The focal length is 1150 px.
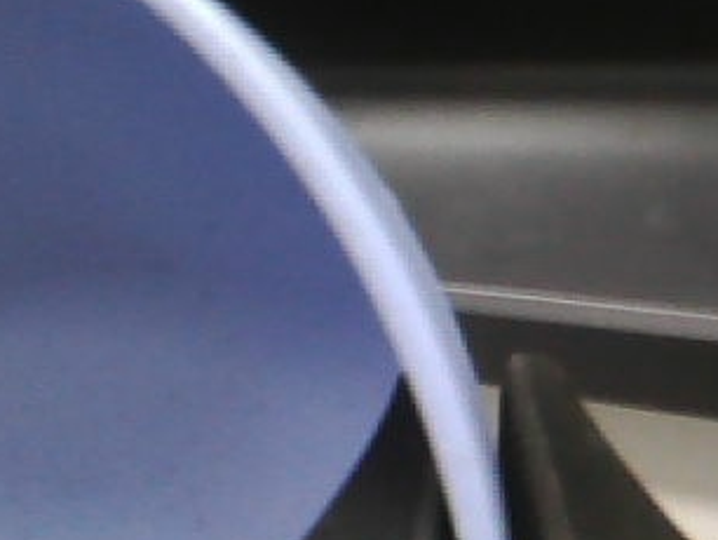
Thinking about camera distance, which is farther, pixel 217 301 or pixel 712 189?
pixel 712 189

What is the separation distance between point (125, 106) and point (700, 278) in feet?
0.699

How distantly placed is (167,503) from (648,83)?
9.53 inches

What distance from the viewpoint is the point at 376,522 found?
86 millimetres

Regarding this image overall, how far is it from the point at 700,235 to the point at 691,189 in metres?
0.017

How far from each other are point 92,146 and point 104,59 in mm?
15

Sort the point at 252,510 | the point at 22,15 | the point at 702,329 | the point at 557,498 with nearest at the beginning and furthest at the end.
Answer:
the point at 557,498 → the point at 22,15 → the point at 252,510 → the point at 702,329

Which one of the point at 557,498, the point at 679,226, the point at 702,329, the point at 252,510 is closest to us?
the point at 557,498

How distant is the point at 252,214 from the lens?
143 millimetres

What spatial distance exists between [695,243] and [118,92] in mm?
219

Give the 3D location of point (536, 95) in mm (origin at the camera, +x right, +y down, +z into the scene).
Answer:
(58, -57, 373)

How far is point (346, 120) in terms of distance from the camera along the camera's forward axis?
1.327 ft

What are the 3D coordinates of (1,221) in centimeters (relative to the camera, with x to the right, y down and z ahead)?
(-4.7, -0.7, 15.9)

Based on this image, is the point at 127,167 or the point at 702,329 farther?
the point at 702,329

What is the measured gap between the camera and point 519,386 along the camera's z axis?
0.107 m

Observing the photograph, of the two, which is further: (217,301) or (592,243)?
(592,243)

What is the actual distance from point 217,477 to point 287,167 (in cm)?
4.5

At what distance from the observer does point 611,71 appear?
358 mm

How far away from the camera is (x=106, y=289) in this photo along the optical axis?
159 mm

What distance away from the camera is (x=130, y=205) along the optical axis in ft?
0.497

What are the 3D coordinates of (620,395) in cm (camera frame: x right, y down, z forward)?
(7.0, 3.4, 30.9)

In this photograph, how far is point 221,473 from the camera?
6.14 inches

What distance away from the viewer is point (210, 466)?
15.6cm
